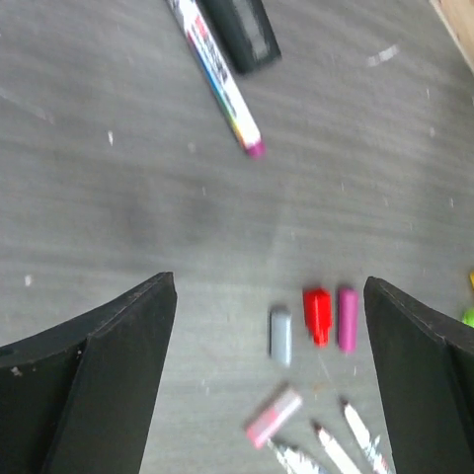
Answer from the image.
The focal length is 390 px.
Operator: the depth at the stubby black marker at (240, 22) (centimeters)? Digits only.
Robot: 17.5
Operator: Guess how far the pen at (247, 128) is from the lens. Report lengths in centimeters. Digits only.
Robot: 19.1
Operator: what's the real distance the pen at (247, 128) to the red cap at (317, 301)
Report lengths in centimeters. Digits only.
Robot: 10.6
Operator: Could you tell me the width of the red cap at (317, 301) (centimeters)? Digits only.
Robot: 1.6
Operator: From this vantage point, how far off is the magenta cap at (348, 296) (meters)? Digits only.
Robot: 0.239
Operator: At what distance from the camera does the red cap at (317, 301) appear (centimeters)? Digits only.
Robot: 22.8
